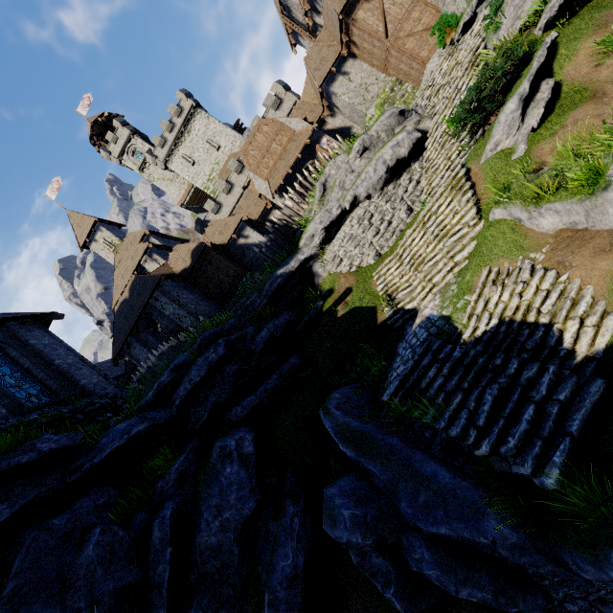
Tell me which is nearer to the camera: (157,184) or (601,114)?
(601,114)

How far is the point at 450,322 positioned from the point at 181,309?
16.9 metres

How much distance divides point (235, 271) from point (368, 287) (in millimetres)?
11763

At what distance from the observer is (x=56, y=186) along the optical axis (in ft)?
120

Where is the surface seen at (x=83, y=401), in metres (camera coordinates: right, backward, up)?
(-8.88, -12.23, -3.80)

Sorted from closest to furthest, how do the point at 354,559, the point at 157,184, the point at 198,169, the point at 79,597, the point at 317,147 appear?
the point at 354,559 < the point at 79,597 < the point at 317,147 < the point at 198,169 < the point at 157,184

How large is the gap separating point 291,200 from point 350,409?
14.0 meters

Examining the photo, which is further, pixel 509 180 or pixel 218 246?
pixel 218 246

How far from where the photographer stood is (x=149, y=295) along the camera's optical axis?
2014 centimetres

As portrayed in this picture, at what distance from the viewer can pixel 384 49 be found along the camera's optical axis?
20391mm

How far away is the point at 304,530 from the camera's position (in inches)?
338

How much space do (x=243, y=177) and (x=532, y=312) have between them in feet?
129

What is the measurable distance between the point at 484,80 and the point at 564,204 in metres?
5.04

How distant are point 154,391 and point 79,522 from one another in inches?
162

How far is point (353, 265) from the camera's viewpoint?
1552 cm

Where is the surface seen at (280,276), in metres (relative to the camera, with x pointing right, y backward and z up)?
(-1.32, -15.39, 1.52)

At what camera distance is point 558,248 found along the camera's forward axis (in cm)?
710

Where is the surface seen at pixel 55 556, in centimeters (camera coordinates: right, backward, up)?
(-607, -740, -605)

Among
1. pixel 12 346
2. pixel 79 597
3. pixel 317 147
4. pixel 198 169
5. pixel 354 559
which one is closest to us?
pixel 354 559

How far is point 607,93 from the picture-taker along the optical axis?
7.63 metres

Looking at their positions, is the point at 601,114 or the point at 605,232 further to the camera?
the point at 601,114

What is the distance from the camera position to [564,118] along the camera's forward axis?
26.4 feet

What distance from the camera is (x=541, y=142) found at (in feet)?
27.3
